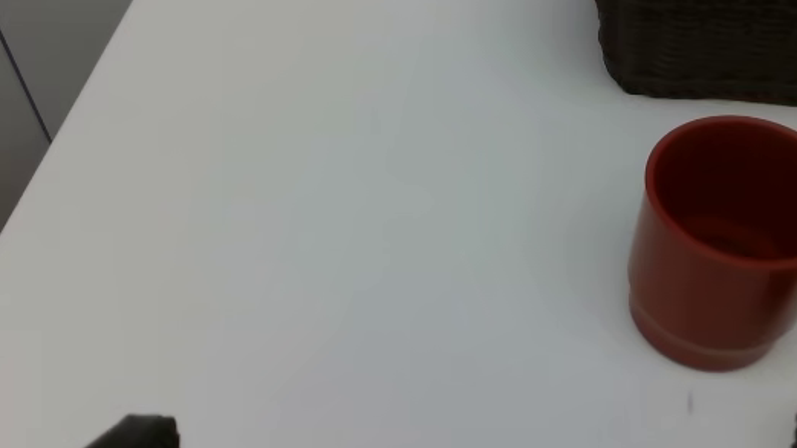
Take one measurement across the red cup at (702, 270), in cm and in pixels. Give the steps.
Real size ≈ 10.9 cm
Edges: (656, 348), (788, 129)
Size in pixels = √((788 − 656)² + (348 − 129)²) = 256 px
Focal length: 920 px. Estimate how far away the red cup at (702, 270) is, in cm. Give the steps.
Distance = focal length × real size ÷ size in pixels = 920 × 10.9 ÷ 256 = 39.2 cm
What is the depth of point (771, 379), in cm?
40.9
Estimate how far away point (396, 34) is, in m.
0.547
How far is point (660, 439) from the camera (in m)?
0.389
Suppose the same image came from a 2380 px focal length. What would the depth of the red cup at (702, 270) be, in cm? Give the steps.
Distance = focal length × real size ÷ size in pixels = 2380 × 10.9 ÷ 256 = 101.3 cm
